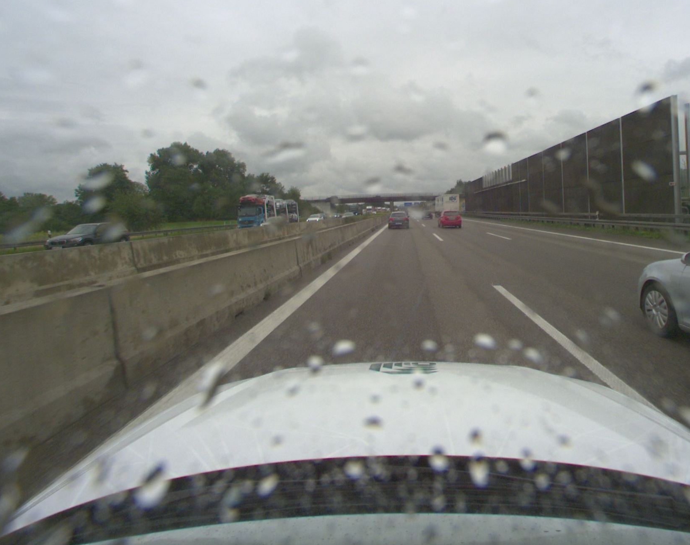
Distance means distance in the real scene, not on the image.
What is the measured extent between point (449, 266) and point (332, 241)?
191 inches

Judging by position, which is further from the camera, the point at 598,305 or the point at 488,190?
the point at 488,190

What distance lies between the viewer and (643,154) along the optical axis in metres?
21.0

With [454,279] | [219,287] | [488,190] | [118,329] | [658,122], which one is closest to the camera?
[118,329]

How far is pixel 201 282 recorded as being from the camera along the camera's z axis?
543cm

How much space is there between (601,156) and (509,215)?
2154 cm

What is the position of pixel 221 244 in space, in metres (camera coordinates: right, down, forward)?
(-4.24, -1.03, 15.13)

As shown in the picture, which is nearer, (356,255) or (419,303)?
(419,303)

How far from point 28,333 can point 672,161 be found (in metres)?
25.2

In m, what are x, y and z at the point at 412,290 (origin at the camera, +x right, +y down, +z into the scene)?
(1.30, 0.32, 7.69)

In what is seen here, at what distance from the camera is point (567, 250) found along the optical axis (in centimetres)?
1351

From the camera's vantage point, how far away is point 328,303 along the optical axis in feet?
22.8

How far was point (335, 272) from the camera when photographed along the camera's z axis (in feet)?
34.3

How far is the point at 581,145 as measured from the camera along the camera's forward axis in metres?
28.9

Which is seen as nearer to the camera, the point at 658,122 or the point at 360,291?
the point at 360,291

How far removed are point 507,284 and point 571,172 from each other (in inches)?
1150

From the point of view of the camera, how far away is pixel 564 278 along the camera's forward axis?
836cm

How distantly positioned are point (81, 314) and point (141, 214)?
8170 centimetres

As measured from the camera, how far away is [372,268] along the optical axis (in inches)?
427

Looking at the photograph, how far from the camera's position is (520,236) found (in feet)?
68.8

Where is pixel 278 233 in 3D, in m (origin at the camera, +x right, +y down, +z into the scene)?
(-3.24, -2.04, 21.30)

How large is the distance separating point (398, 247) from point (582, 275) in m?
8.49

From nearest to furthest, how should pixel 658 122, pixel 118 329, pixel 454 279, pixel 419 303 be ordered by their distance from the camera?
pixel 118 329 → pixel 419 303 → pixel 454 279 → pixel 658 122
